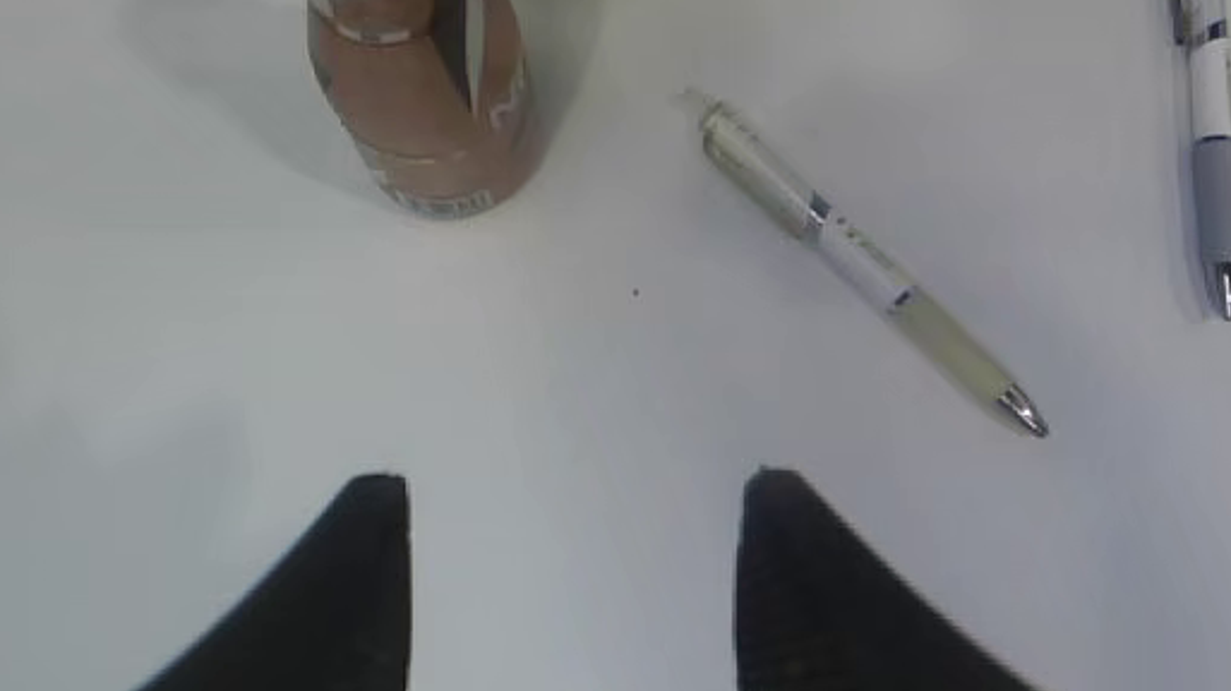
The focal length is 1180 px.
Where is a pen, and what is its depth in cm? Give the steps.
Position in the image: (733, 147)
Edge pixels: (695, 110), (1043, 437)
Span in the image = √((1043 - 695)² + (437 - 110)²) = 478 px
Physical span ≈ 14.3 cm
Distance from the camera = focal length × physical span / span in the image = 1180 × 14.3 / 478 = 35.3 cm
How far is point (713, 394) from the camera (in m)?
0.357
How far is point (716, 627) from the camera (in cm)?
33.7
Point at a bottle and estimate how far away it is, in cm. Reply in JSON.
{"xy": [418, 63], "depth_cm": 29.0}
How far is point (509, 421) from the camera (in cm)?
36.0
